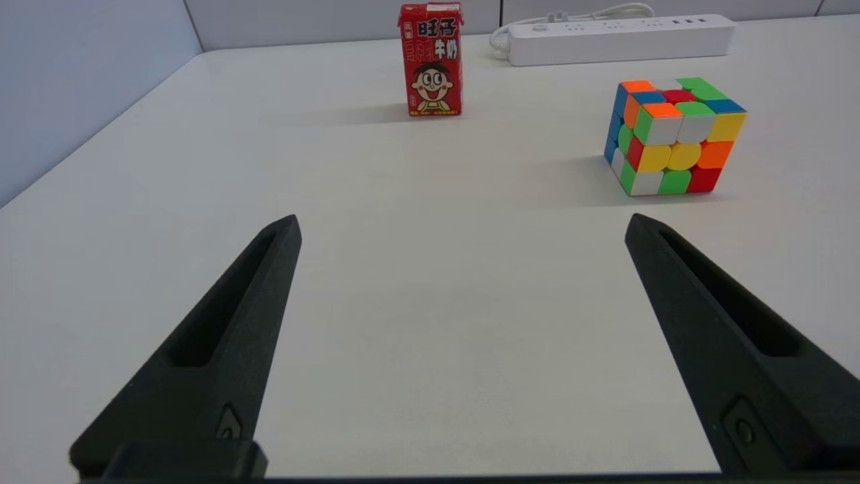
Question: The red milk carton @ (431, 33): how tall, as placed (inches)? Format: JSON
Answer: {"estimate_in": 3}

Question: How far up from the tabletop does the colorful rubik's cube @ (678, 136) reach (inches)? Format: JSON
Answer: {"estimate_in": 2}

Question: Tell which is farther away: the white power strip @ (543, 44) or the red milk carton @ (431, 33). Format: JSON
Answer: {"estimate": "white power strip"}

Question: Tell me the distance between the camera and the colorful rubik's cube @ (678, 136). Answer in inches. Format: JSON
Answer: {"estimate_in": 10}

